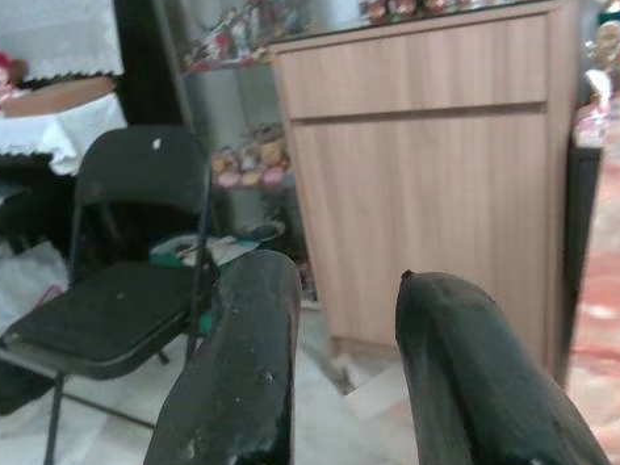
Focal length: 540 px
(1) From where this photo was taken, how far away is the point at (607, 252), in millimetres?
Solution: ~404 millimetres.
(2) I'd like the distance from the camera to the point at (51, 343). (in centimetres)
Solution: ~102.2 centimetres.
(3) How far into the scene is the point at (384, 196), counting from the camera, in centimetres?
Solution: ~113.1 centimetres.
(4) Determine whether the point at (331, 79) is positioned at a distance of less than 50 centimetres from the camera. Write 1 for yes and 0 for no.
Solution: 0
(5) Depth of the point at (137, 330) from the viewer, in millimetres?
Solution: ~1021 millimetres.
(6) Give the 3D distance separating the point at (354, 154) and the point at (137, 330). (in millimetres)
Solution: ~561 millimetres.
